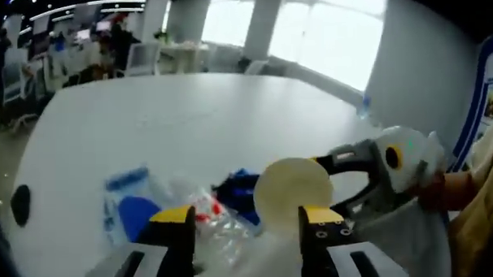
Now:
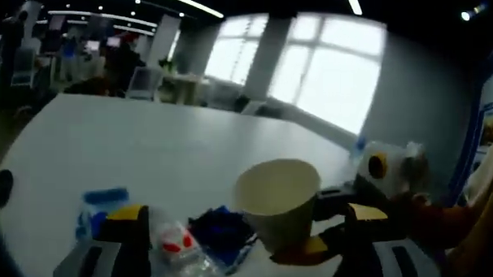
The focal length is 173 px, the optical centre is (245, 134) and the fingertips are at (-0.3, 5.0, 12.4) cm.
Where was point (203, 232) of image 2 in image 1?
[228, 197]
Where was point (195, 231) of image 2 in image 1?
[221, 198]
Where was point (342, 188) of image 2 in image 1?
[356, 149]
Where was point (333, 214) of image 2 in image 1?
[348, 169]
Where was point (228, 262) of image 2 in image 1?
[255, 222]
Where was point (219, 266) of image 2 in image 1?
[248, 228]
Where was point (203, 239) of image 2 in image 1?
[230, 204]
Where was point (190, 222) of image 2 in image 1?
[214, 189]
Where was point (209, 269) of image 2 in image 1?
[240, 233]
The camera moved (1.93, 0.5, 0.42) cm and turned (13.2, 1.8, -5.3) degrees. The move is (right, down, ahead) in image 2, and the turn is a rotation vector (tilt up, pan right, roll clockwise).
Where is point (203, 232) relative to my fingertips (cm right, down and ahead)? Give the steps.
Match in image 1: (228, 197)
Lens distortion: too large to triangulate
Depth: about 25.2 cm
Right of the camera: about -7.0 cm
Down from the camera: about 16.6 cm
Offset = (right, down, depth) - fingertips = (-7.0, 16.6, 25.2) - (-0.3, 5.0, 12.4) = (-6.7, 11.6, 12.8) cm
Between the fingers? no
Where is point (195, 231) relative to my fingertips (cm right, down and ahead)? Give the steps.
Match in image 1: (221, 198)
Lens distortion: too large to triangulate
Depth: about 25.1 cm
Right of the camera: about -8.4 cm
Down from the camera: about 16.6 cm
Offset = (right, down, depth) - fingertips = (-8.4, 16.6, 25.1) - (-0.3, 5.0, 12.4) = (-8.1, 11.6, 12.7) cm
Between the fingers? no
